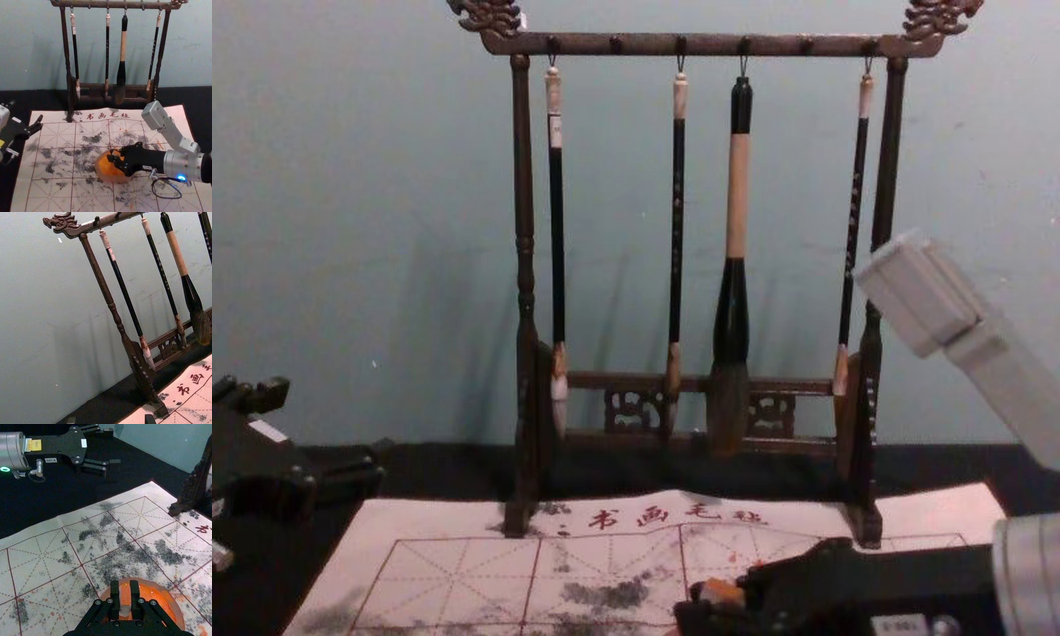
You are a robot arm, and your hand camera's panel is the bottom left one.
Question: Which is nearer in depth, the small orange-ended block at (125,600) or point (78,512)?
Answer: the small orange-ended block at (125,600)

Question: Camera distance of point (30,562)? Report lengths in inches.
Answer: about 11.1 inches

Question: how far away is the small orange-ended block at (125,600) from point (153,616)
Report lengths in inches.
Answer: about 1.1 inches

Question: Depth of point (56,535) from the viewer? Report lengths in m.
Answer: about 0.322 metres

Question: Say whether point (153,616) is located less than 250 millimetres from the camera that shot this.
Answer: yes

